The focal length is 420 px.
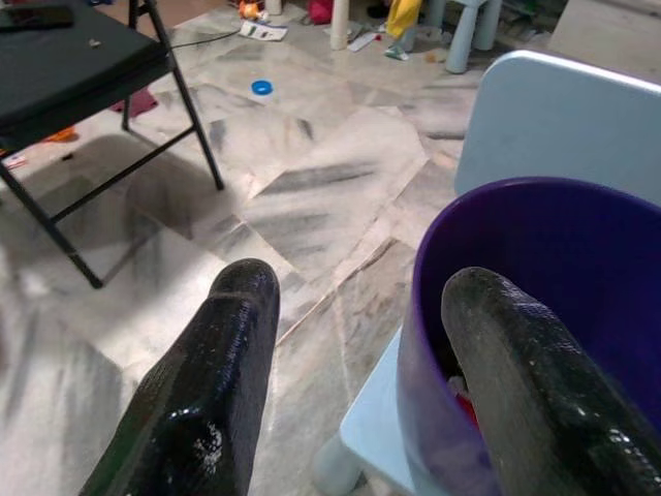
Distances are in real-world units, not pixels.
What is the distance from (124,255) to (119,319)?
174 millimetres

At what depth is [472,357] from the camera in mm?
87

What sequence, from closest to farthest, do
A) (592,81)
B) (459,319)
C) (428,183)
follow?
1. (459,319)
2. (592,81)
3. (428,183)

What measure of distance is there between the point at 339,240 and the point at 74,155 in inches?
32.19

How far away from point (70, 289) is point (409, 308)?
917mm

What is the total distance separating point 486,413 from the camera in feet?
0.255

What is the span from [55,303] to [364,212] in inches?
30.06

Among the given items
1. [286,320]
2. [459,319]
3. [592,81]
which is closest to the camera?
[459,319]

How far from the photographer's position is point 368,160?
4.171ft

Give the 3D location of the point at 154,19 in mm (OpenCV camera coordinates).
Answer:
(-375, -481, 868)

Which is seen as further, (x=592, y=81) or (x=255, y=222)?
(x=255, y=222)

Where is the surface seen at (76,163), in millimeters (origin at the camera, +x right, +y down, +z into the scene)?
(-736, -245, 1191)

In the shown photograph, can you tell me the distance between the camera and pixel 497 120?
1.539 ft

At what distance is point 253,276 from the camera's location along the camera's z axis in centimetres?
9.2

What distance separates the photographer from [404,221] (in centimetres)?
113.0

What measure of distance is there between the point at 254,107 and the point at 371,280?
0.759 metres

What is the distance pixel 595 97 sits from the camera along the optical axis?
1.352 feet

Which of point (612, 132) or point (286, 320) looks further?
point (286, 320)

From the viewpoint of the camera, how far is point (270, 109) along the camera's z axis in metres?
1.397

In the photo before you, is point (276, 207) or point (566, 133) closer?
point (566, 133)

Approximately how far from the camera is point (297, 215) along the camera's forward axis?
112.2 centimetres

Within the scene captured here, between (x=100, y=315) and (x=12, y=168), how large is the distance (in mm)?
590

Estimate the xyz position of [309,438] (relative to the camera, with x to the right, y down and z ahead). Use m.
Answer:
(-0.047, 0.358, 0.793)
